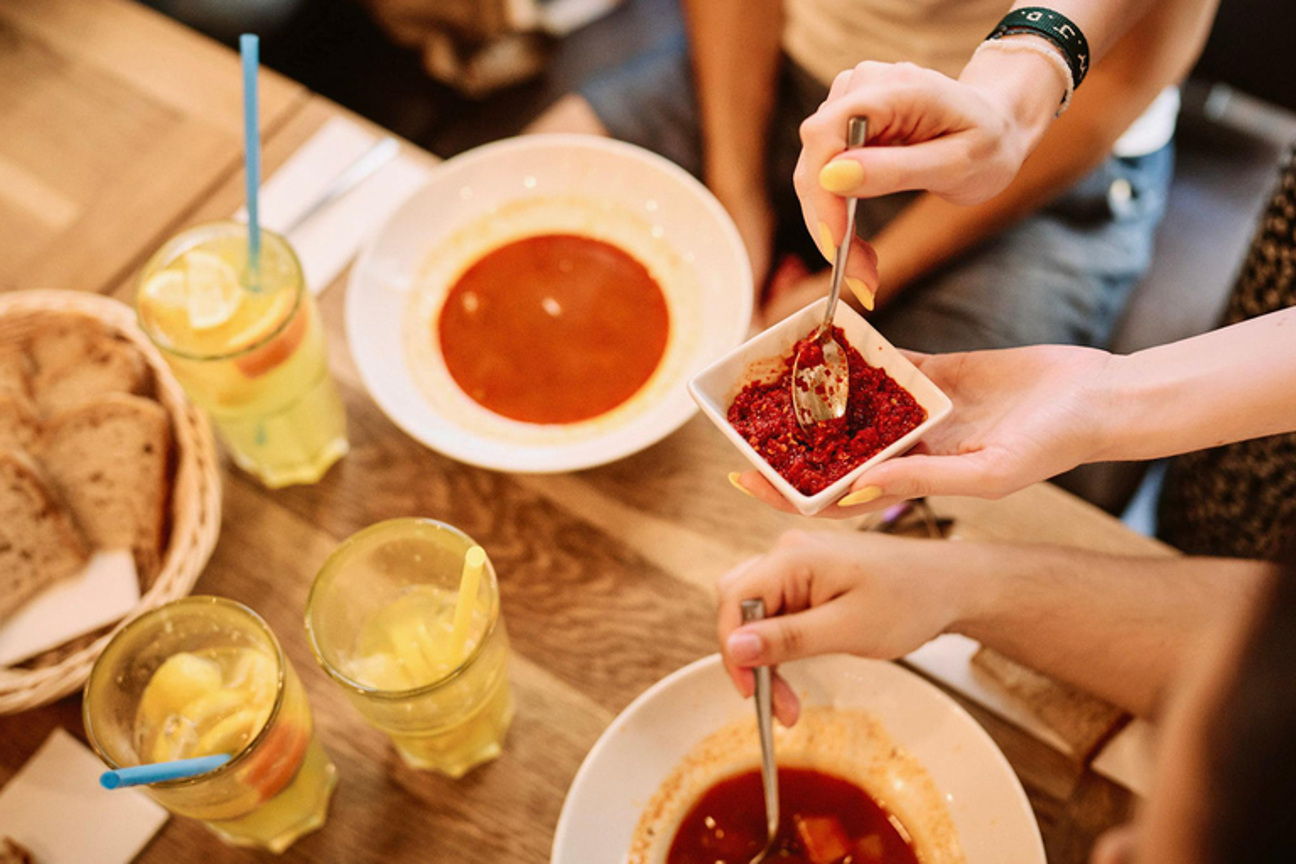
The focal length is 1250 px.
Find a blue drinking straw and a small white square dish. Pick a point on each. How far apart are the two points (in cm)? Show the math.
Blue drinking straw: pixel (252, 149), depth ≈ 60.7 cm
Small white square dish: pixel (770, 365), depth ≈ 55.9 cm
Difference across the image ≈ 26.9 cm
Depth difference = 60.7 − 55.9 = 4.8 cm
Total distance = √(difference across the image² + depth difference²) = √(26.9² + 4.8²) = 27.3 cm
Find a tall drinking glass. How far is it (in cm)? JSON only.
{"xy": [247, 350], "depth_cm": 62.5}
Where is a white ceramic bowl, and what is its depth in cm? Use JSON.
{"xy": [529, 210], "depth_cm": 79.0}
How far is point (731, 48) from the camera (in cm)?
94.4
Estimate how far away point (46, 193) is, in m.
0.819
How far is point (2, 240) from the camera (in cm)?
80.2
